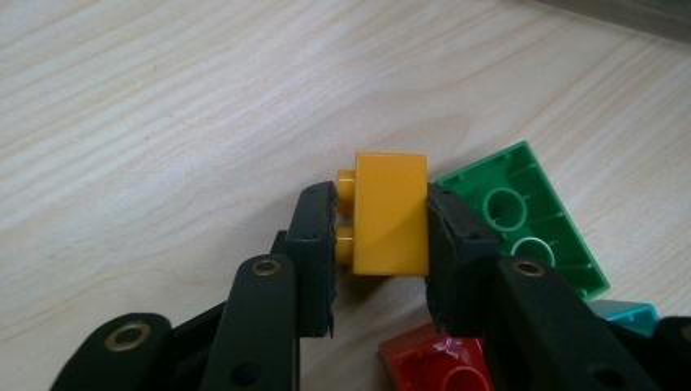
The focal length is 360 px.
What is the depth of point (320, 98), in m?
0.131
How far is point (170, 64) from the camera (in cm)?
12.9
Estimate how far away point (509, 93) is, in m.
0.136
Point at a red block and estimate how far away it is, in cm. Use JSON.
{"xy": [432, 362], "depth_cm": 9.4}
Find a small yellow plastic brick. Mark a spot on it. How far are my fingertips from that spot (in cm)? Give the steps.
Where the fingertips would meet: at (375, 219), depth ≈ 11.4 cm
Small yellow plastic brick: at (382, 188), depth ≈ 9.0 cm
Forward = object depth − fingertip depth = 9.0 − 11.4 = -2.4 cm
Right of the fingertips ≈ 0.0 cm
Down from the fingertips ≈ -0.9 cm
Straight-line distance = √(forward² + right² + down²) = √((-2.4)² + 0.0² + (-0.9)²) = 2.6 cm
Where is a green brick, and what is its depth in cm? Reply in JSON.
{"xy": [502, 184], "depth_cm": 10.8}
